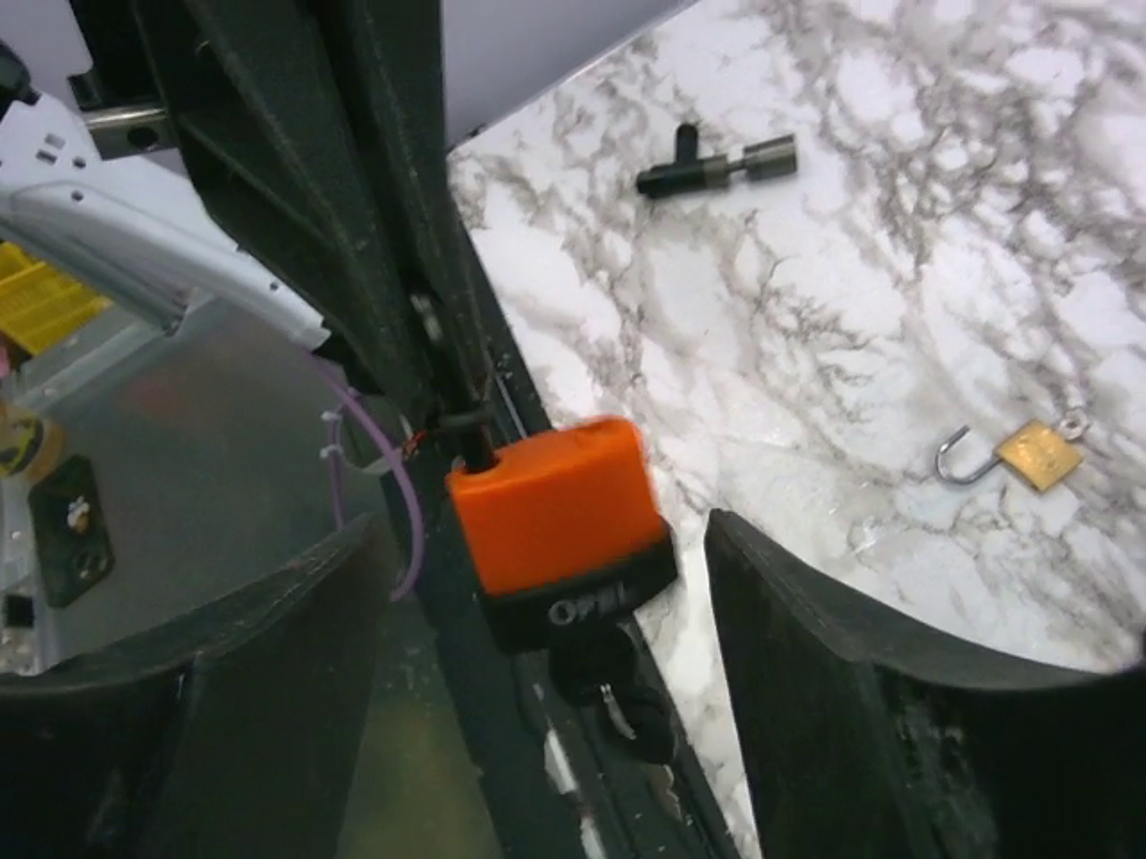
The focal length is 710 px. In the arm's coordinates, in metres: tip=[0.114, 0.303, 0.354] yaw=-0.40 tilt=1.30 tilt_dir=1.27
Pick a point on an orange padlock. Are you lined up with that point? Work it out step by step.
Orange padlock: at (545, 510)
Going straight down, the gripper lands at: (549, 526)
Gap right in the picture ≈ 0.002 m
Gap up in the picture ≈ 0.001 m
Picture right, in the arm's axes = (cos(yaw), sin(yaw)) = (cos(-0.40), sin(-0.40)) = (0.921, -0.389)
Picture up, in the arm's axes = (-sin(yaw), cos(yaw)) = (0.389, 0.921)
Move = gap right · picture right + gap up · picture up = 0.002 · (0.921, -0.389) + 0.001 · (0.389, 0.921) = (0.002, 0.000) m
Target = tip + move = (0.114, 0.303) + (0.002, 0.000) = (0.116, 0.303) m
Length of the move = √(0.002² + 0.000²) = 0.002 m
Lined up (within 0.02 m)? 0.002 < 0.02, so yes
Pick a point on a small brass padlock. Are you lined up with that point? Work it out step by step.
Small brass padlock: at (1030, 450)
Going straight down, the gripper lands at: (549, 526)
Gap right in the picture ≈ 0.185 m
Gap up in the picture ≈ 0.115 m
Picture right, in the arm's axes = (cos(yaw), sin(yaw)) = (cos(-0.40), sin(-0.40)) = (0.921, -0.389)
Picture up, in the arm's axes = (-sin(yaw), cos(yaw)) = (0.389, 0.921)
Move = gap right · picture right + gap up · picture up = 0.185 · (0.921, -0.389) + 0.115 · (0.389, 0.921) = (0.215, 0.034) m
Target = tip + move = (0.114, 0.303) + (0.215, 0.034) = (0.329, 0.337) m
Length of the move = √(0.215² + 0.034²) = 0.218 m
Lined up (within 0.02 m)? 0.218 ≥ 0.02, so no
